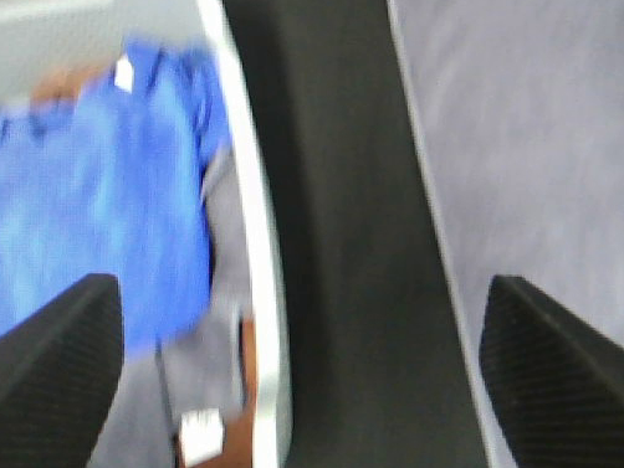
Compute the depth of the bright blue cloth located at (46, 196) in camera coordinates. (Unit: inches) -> 16.2 inches
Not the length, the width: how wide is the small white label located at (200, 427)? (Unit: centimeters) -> 2.7 centimeters
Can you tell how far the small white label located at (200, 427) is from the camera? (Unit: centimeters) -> 39.1 centimeters
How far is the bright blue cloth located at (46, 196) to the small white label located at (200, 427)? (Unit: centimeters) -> 18.1 centimeters
